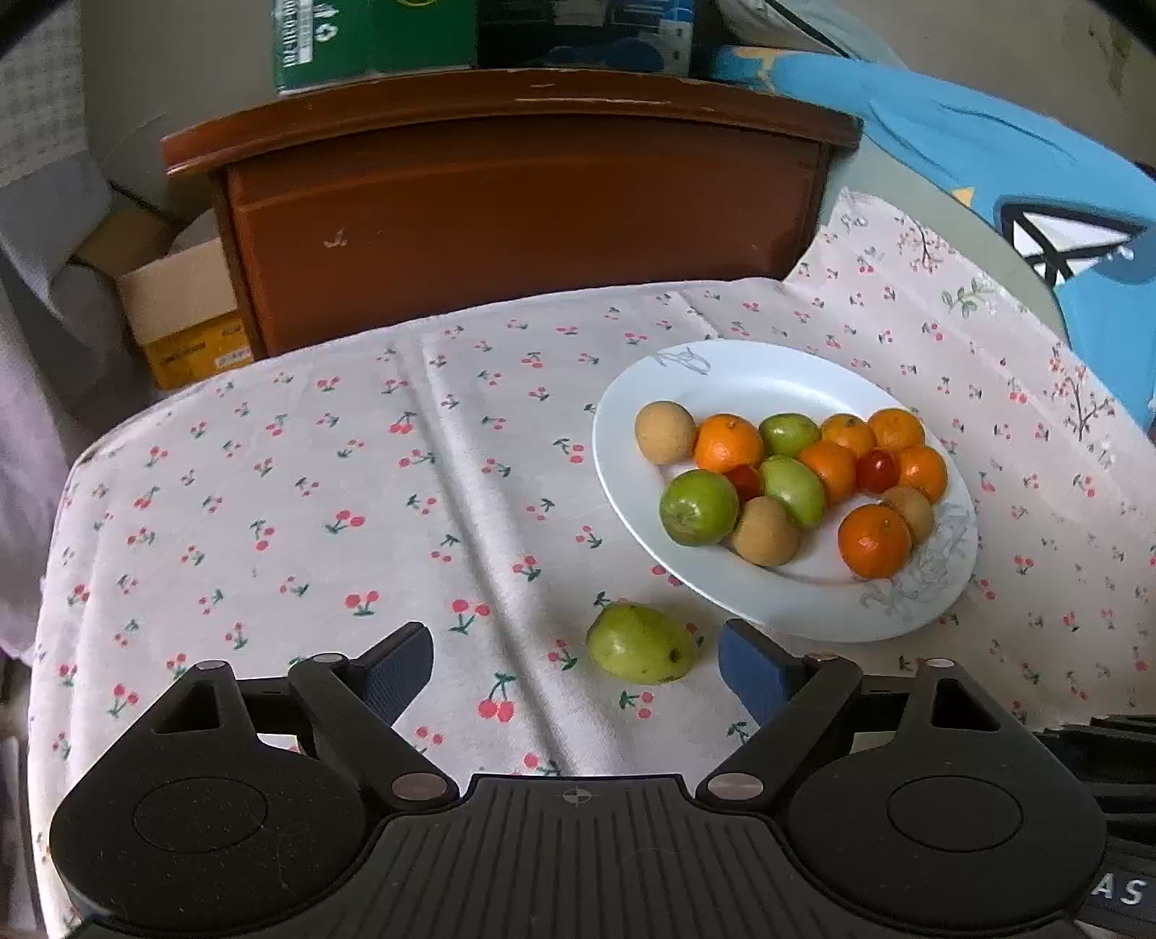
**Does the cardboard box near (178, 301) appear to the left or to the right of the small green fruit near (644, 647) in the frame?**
Left.

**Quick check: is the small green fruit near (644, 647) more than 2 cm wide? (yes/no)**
Yes.

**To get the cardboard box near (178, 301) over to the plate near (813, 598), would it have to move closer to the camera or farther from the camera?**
Closer.

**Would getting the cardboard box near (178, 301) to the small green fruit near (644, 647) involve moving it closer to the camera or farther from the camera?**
Closer.

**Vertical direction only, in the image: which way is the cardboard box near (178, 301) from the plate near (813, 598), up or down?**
Up.

